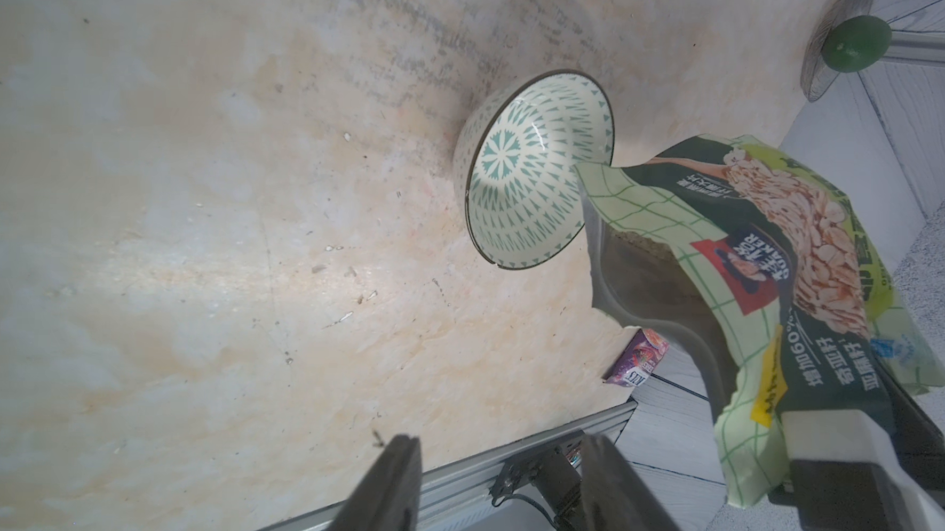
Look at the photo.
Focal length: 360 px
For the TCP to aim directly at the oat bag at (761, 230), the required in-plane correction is 13 cm to the right and 1 cm up.
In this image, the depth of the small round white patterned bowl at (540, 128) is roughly 25 cm.
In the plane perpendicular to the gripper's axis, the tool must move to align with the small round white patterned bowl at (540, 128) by 4 cm to the right and 4 cm up.
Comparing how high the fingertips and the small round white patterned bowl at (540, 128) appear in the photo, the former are lower.
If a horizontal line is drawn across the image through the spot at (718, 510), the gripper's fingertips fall above it.
